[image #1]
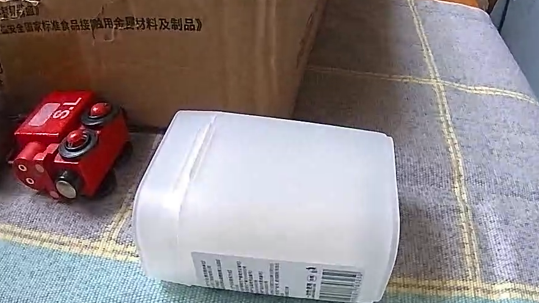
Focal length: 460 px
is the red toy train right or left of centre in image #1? left
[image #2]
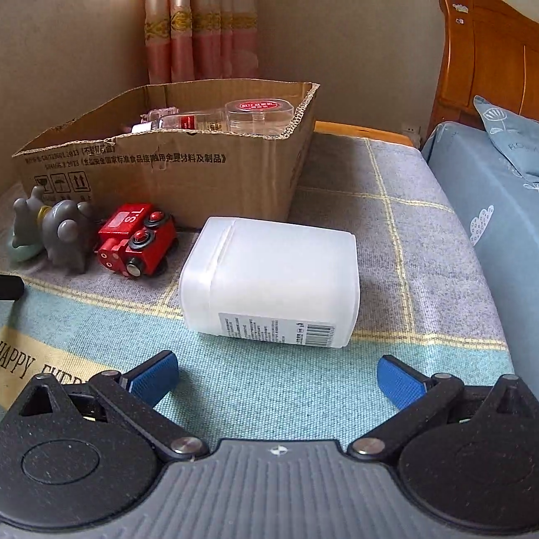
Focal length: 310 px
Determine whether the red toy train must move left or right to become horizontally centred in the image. right
